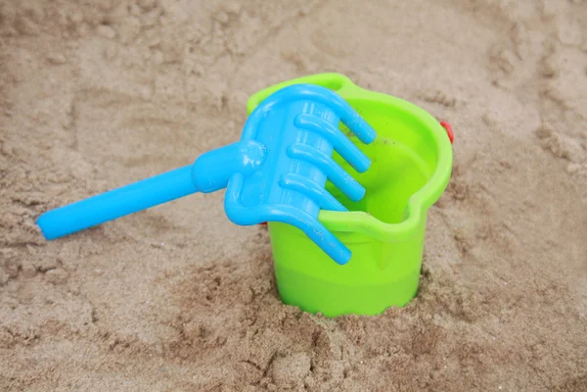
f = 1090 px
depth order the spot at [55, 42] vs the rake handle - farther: The spot at [55, 42]
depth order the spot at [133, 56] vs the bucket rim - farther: The spot at [133, 56]
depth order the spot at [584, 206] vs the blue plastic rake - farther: The spot at [584, 206]
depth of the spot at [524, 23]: 1.099 m
